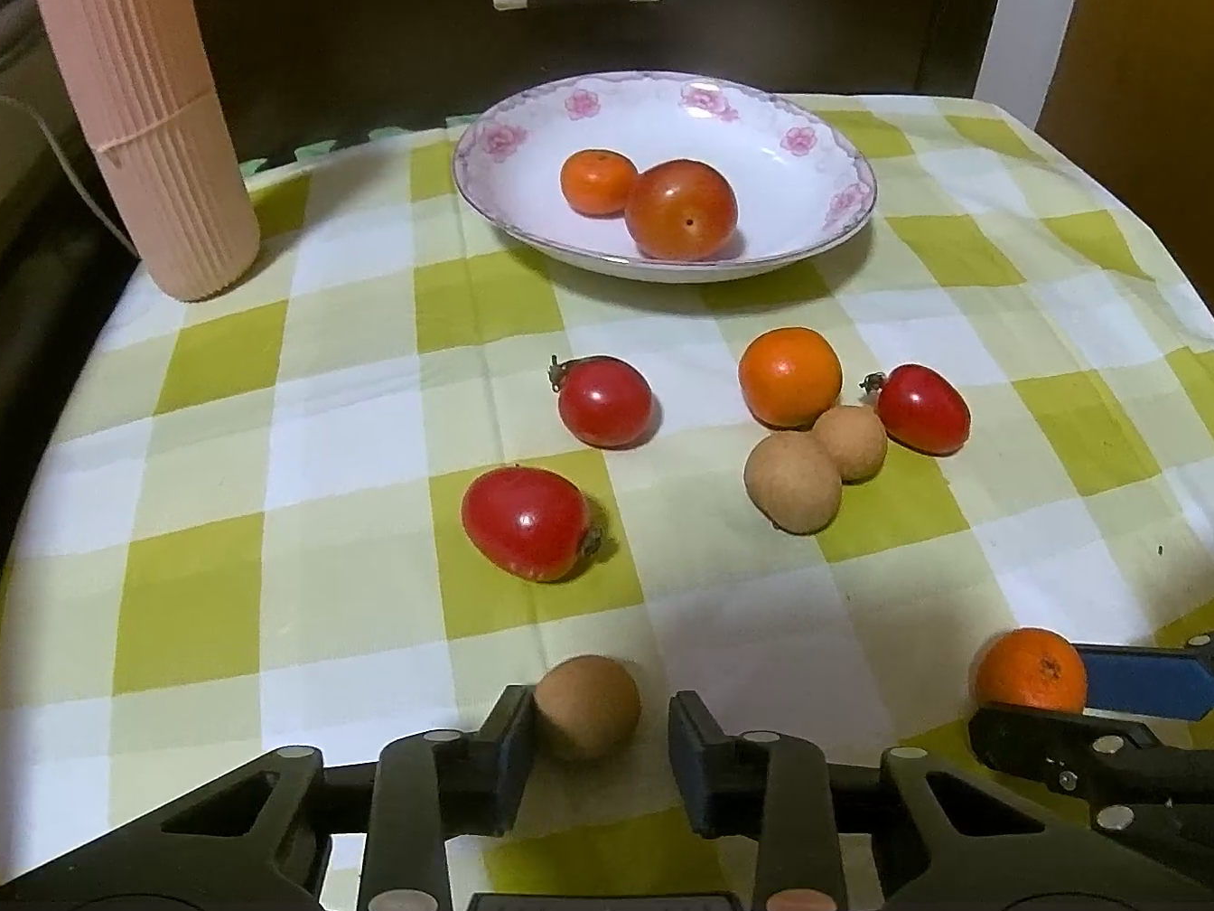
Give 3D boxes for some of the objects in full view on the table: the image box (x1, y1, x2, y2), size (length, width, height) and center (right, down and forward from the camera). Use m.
1. brown round fruit: [744, 431, 841, 535]; [0.027, 0.024, 0.022]; [0.054, 0.010, 0.195] m
2. brown round fruit: [810, 406, 889, 483]; [0.023, 0.020, 0.021]; [0.076, -0.002, 0.206] m

